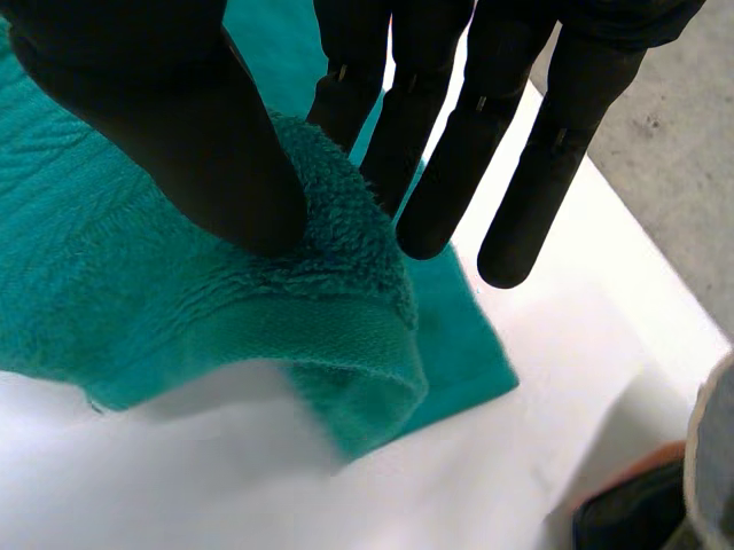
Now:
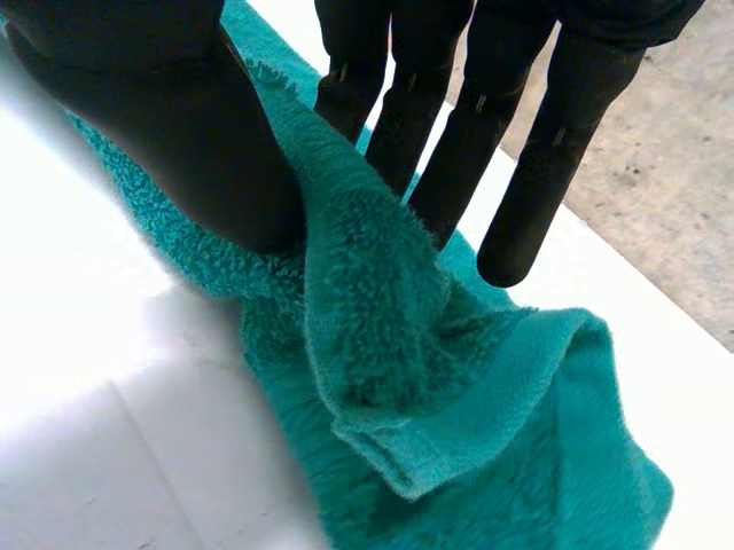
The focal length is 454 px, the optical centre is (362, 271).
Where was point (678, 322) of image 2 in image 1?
[648, 272]
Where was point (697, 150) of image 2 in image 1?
[717, 111]
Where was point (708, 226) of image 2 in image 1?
[709, 186]
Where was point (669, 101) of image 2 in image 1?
[700, 55]
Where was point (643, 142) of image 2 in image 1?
[669, 96]
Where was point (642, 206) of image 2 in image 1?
[654, 160]
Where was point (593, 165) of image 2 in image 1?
[616, 112]
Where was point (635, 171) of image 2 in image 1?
[655, 124]
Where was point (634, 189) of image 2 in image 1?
[650, 142]
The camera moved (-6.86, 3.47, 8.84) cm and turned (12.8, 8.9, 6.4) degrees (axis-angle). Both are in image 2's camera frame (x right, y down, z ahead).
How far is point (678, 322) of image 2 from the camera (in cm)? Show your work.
Match in image 1: (648, 272)
Lens distortion: small
With the camera's turn undone = (648, 272) rotated by (-12.8, -8.9, -6.4) degrees = (565, 344)
Shift in x = 565 - 678 = -113 px
Pixels from centre = 565 - 362 = 203 px
Depth = (focal length * move right - pixels from centre * move ahead) / shift = (454 * (-6.86) - 203 * 8.84) / (-113) = (-3114.44 - 1794.52) / (-113) = -4908.96 / (-113) = 43.4 cm
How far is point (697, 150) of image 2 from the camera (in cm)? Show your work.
Match in image 1: (717, 111)
Lens distortion: small
With the camera's turn undone = (717, 111) rotated by (-12.8, -8.9, -6.4) degrees = (588, 199)
Shift in x = 588 - 697 = -109 px
Pixels from centre = 588 - 362 = 226 px
Depth = (focal length * move right - pixels from centre * move ahead) / shift = (454 * (-6.86) - 226 * 8.84) / (-109) = (-3114.44 - 1997.84) / (-109) = -5112.28 / (-109) = 46.9 cm
